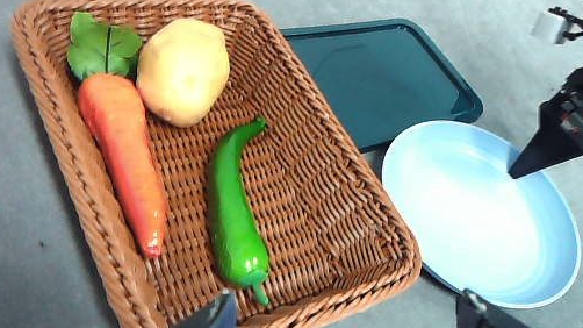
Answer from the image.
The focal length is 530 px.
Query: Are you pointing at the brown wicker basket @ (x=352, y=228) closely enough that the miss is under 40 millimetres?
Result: no
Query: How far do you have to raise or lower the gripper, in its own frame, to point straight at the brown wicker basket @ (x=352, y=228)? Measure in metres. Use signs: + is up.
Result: -0.082
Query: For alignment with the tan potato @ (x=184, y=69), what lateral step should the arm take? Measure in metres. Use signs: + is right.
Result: -0.113
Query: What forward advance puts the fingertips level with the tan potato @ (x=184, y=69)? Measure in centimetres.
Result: 26.1
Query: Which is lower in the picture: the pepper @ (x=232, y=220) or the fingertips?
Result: the fingertips
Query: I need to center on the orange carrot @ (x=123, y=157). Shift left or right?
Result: left
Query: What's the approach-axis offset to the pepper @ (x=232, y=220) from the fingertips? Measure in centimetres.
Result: 20.1
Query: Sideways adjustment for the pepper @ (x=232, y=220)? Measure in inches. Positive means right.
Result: -2.9
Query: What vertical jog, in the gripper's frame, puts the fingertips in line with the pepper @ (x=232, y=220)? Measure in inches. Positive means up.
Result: -2.3
